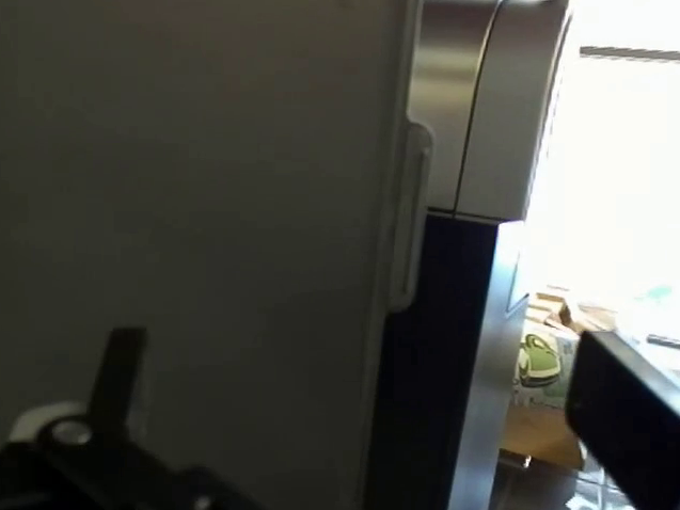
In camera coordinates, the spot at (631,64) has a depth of 139.3 inches.
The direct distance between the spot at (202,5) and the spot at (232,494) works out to 4.9 inches.
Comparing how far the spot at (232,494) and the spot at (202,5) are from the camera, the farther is the spot at (202,5).
